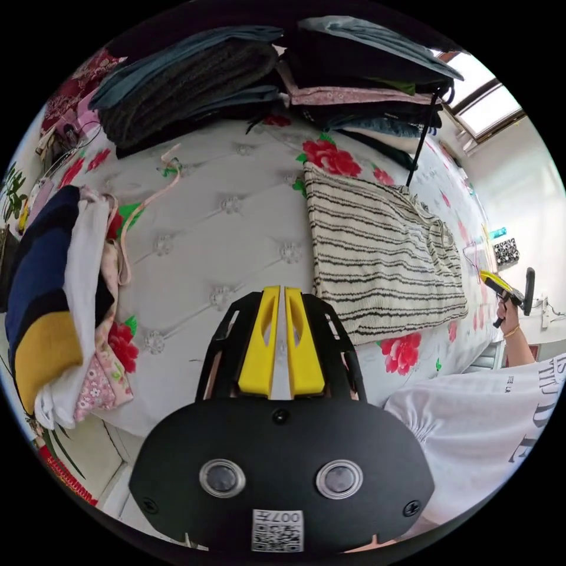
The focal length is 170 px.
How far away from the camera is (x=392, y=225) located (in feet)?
0.900

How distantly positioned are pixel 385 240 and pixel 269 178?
0.752 feet

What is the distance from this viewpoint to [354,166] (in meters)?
0.303

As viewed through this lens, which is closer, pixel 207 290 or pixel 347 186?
pixel 207 290

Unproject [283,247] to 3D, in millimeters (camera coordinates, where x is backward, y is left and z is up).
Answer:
(-232, 3, 58)

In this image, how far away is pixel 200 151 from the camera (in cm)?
22.2

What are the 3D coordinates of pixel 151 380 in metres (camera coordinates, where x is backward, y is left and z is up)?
(-0.161, 0.185, -0.128)

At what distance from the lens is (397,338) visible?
0.261 m

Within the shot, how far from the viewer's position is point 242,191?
230 mm

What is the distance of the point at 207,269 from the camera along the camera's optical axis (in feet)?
0.670

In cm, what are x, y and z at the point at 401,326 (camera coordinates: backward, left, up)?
(-24.8, -20.7, -7.0)

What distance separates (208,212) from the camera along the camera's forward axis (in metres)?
0.213

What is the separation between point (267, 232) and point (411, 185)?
49.7 cm

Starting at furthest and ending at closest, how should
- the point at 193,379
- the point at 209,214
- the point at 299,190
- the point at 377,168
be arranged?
1. the point at 377,168
2. the point at 299,190
3. the point at 209,214
4. the point at 193,379

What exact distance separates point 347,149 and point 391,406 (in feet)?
1.909

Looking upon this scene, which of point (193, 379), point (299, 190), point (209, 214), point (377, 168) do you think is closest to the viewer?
point (193, 379)

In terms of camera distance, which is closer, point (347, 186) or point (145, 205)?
point (145, 205)

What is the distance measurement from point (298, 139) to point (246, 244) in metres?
0.285

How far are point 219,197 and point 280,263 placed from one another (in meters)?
0.140

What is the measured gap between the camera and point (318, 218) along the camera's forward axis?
0.778 feet

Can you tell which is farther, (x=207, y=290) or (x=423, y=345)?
(x=423, y=345)

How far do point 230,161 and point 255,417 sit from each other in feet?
1.106

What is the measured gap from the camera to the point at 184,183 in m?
0.208
